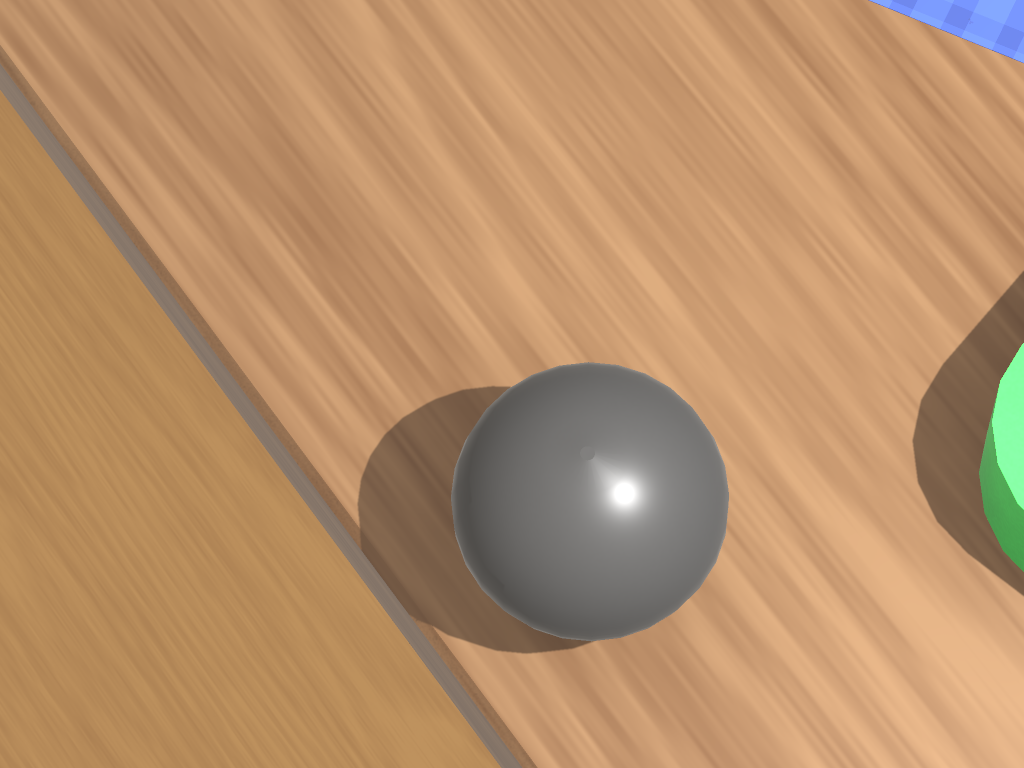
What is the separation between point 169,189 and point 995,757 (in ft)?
0.64

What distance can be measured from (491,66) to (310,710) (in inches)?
26.54

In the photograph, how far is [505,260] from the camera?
665 millimetres

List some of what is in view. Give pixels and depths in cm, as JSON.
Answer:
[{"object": "ball", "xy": [590, 501], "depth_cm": 59.4}]

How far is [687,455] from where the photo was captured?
603mm

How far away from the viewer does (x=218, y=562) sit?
1.35 metres

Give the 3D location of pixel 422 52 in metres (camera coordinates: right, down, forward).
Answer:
(-0.018, -0.066, 0.682)

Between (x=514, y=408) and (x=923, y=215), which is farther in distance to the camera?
(x=923, y=215)

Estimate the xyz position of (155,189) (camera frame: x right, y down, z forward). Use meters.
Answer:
(-0.070, -0.038, 0.673)

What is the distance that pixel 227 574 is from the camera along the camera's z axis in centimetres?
134.5

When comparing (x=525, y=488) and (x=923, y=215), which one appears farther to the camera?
(x=923, y=215)

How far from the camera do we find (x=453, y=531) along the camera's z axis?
64.5 cm

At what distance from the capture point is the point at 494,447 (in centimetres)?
60.4

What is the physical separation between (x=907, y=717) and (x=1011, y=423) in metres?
0.06

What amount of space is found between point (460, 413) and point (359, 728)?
2.231ft

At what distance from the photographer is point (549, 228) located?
667mm

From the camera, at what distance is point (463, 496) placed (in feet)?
2.00
